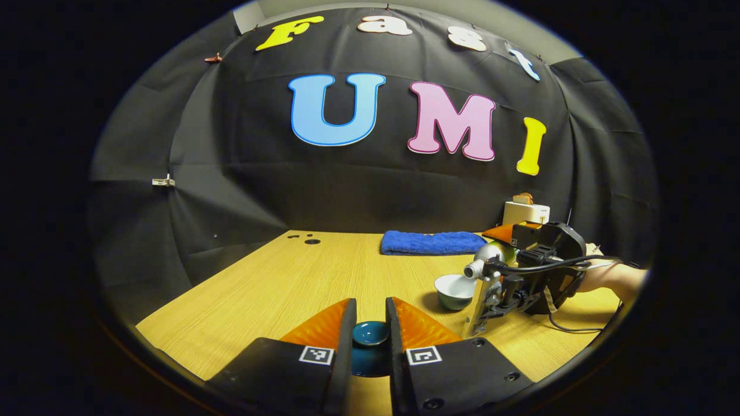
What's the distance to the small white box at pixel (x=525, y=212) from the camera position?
0.585 m.
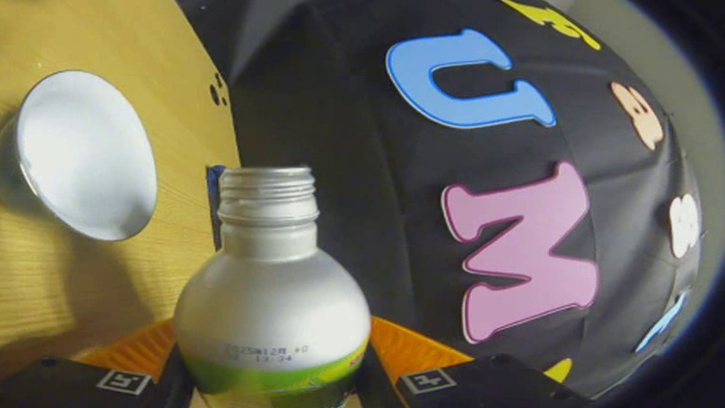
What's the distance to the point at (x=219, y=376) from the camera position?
0.077 m.
